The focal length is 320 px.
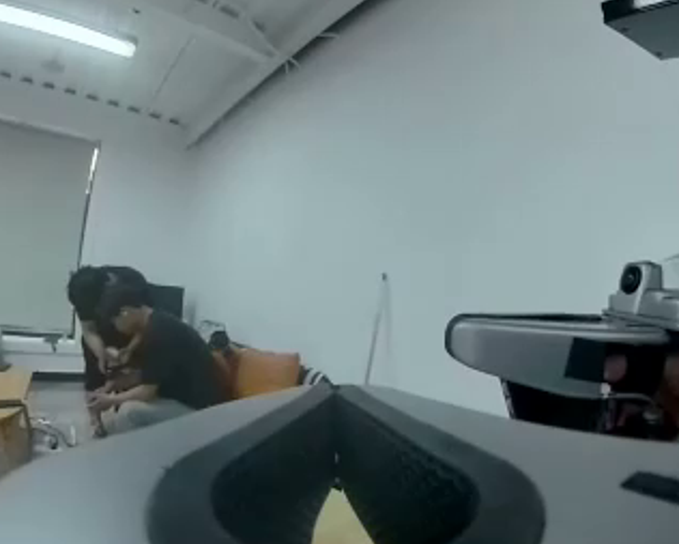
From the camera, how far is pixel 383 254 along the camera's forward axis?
1464 mm

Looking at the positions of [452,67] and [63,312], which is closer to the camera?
[452,67]

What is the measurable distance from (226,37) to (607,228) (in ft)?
7.623

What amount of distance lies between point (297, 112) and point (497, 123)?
1.404 m

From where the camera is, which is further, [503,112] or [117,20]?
[117,20]

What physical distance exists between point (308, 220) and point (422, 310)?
88.7 cm

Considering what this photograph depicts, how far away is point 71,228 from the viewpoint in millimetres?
2725

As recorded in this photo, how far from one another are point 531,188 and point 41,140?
4.087 m

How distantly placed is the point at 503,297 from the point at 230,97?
2.649m

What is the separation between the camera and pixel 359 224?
1.573m

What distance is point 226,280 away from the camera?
100.67 inches

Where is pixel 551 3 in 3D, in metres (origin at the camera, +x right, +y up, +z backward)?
(0.856, 1.040, -0.885)

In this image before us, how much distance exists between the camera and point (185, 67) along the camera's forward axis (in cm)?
230.2

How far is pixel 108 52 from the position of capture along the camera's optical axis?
1978 millimetres

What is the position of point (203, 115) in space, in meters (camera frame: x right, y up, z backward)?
(-1.465, 1.641, -3.035)

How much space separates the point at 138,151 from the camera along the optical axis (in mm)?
3071

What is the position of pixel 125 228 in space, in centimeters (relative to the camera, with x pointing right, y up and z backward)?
(-225.9, 40.4, -304.2)

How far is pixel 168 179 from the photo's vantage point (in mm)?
3322

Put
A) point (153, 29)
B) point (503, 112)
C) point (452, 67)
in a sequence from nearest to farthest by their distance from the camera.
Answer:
point (503, 112) → point (452, 67) → point (153, 29)

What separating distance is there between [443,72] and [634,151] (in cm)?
86.1

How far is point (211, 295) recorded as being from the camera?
275.9 cm

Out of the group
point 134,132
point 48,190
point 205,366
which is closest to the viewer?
point 205,366
